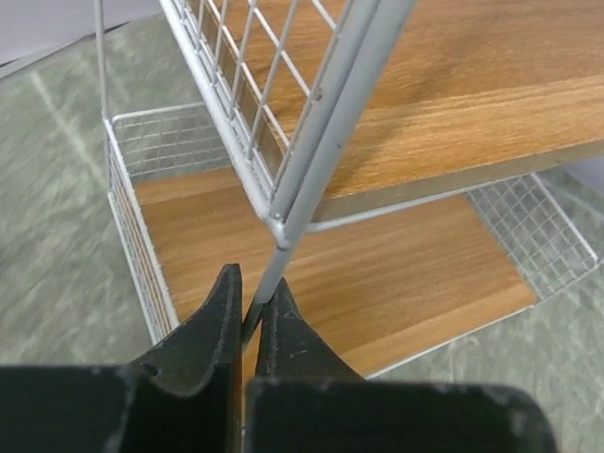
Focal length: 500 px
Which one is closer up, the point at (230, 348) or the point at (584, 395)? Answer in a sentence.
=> The closer one is the point at (230, 348).
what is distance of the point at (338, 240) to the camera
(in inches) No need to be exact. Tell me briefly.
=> Depth: 15 inches.
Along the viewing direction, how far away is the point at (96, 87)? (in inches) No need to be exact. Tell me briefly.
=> Close to 17 inches.
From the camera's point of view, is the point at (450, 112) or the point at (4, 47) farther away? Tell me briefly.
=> Probably the point at (4, 47).
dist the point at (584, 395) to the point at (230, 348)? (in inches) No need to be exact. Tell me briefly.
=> Just about 16 inches.
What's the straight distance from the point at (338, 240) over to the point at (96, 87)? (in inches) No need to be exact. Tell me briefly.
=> Just about 10 inches.
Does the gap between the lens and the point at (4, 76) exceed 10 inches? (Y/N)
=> Y.
